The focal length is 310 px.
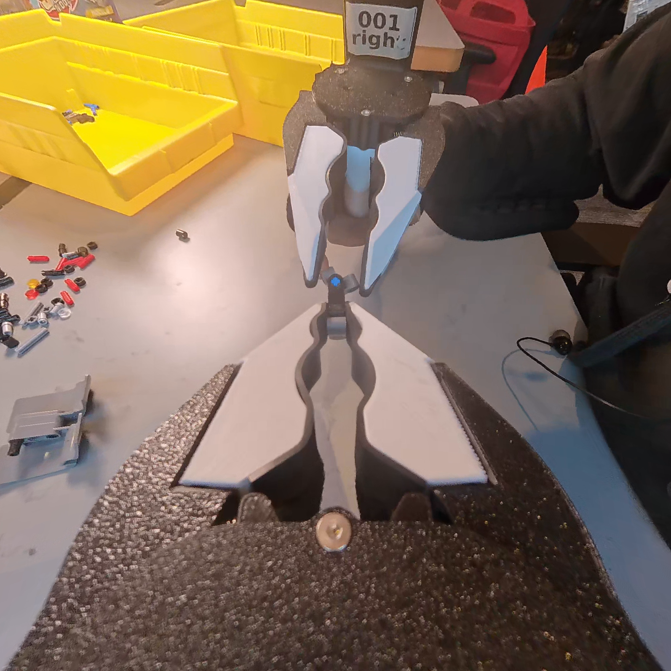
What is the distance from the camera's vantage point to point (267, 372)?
0.094m

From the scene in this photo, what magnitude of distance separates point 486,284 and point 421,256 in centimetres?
6.8

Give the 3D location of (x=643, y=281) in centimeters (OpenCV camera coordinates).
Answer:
(22.3, -3.8, 21.5)

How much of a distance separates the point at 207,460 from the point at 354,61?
247 millimetres

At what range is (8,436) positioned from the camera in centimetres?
20.1

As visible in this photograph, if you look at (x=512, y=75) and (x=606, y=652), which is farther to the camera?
(x=512, y=75)

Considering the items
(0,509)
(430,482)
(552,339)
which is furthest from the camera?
(552,339)

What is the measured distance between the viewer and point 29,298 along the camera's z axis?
26.6 cm

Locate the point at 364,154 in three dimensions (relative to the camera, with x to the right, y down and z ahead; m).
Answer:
(0.020, -0.118, 0.201)

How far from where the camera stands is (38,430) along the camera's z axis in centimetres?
19.0

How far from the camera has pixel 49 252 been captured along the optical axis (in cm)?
30.1

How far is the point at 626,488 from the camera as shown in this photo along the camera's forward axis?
186mm

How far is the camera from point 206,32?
1.584ft

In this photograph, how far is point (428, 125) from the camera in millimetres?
184

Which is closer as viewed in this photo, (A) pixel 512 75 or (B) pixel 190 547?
(B) pixel 190 547

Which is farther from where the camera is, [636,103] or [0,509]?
[636,103]

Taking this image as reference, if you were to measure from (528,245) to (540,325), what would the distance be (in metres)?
0.111

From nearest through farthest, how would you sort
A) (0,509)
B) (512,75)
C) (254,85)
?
1. (0,509)
2. (254,85)
3. (512,75)

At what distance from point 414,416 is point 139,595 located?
0.061 meters

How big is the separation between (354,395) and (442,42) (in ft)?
2.181

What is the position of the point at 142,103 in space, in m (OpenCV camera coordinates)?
(-0.268, -0.324, 0.441)

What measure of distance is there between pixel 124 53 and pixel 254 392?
0.548 metres

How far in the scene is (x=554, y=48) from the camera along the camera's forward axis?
2.563 meters
